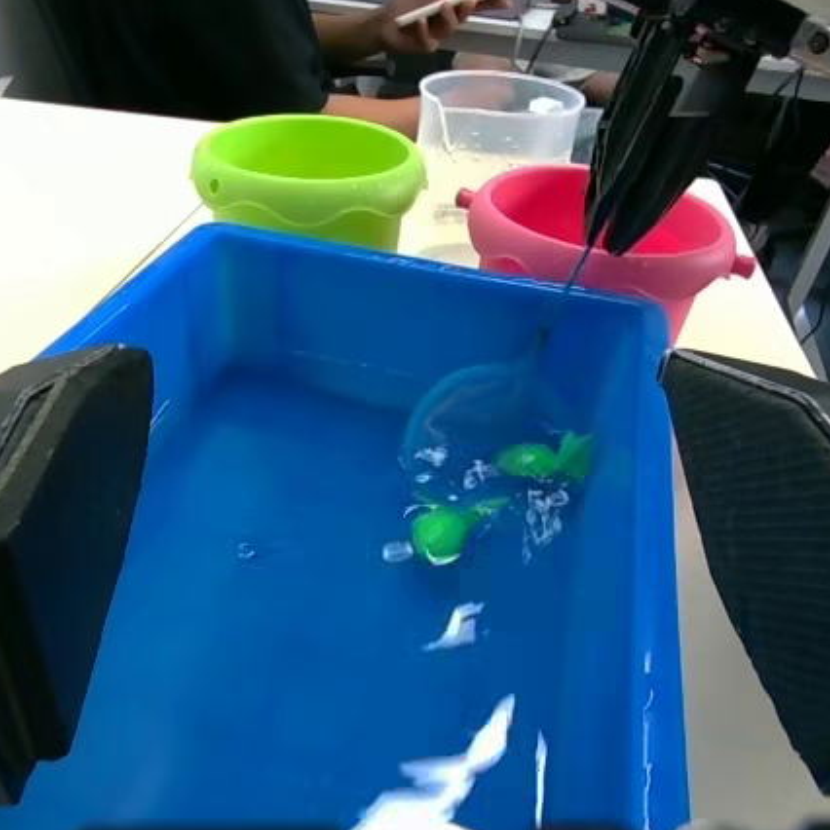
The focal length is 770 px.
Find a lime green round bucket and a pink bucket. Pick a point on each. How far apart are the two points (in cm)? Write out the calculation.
Lime green round bucket: at (341, 197), depth: about 33.2 cm
Pink bucket: at (511, 236), depth: about 28.9 cm
Difference in the image plane: about 7.0 cm
Depth difference = 33.2 - 28.9 = 4.3 cm
Distance = sqrt(difference in the image plane^2 + depth difference^2) = sqrt(7.0^2 + 4.3^2) = 8.2 cm
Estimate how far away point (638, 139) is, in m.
0.274
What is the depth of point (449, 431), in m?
0.310
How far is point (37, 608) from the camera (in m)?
0.061
